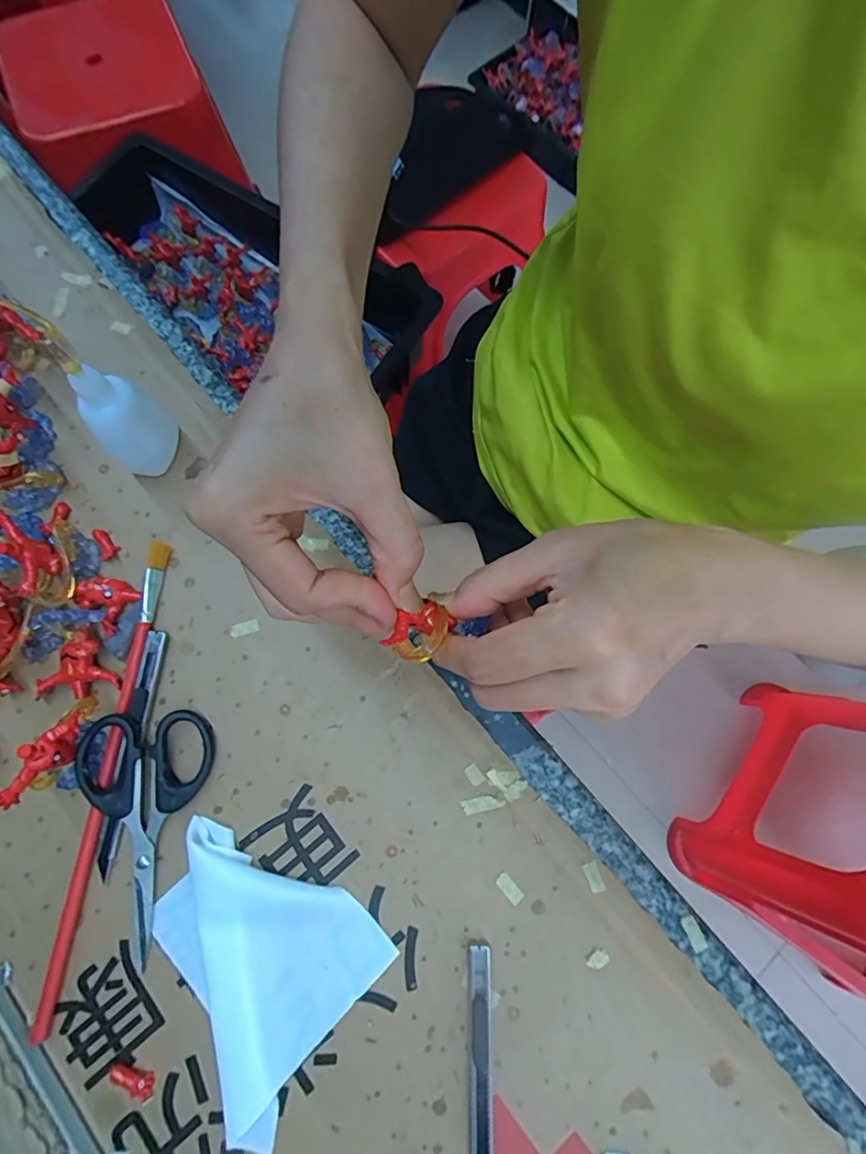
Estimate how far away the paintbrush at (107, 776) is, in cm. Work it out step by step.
Edge pixels: (163, 544), (38, 1045)
Physical span across the view ~ 29.2 cm
Span in the image = sqrt((163 - 38)**2 + (1045 - 544)**2) = 516 px
Focal length ~ 510 px
Depth = focal length * physical span / span in the image = 510 * 29.2 / 516 = 28.9 cm
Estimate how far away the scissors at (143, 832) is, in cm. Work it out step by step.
Edge pixels: (213, 730), (134, 963)
Physical span across the view ~ 13.3 cm
Span in the image = sqrt((213 - 134)**2 + (963 - 730)**2) = 246 px
Depth = focal length * physical span / span in the image = 510 * 13.3 / 246 = 27.6 cm
